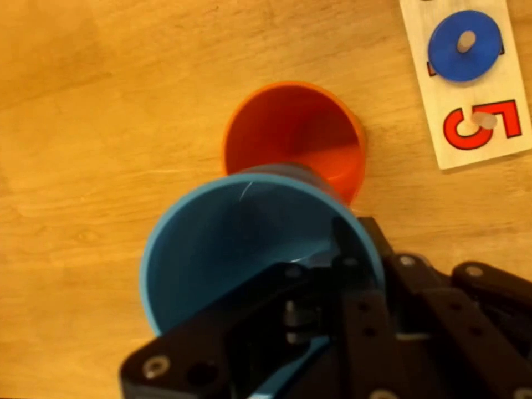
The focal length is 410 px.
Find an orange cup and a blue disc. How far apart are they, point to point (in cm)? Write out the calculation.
Orange cup: pixel (293, 125), depth ≈ 27.6 cm
Blue disc: pixel (461, 67), depth ≈ 23.0 cm
Gap across the image ≈ 9.7 cm
Depth gap = 27.6 − 23.0 = 4.6 cm
Distance = √(gap across the image² + depth gap²) = √(9.7² + 4.6²) = 10.7 cm
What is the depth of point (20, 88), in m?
0.364
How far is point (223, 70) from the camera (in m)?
0.299
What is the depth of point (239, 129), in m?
0.222
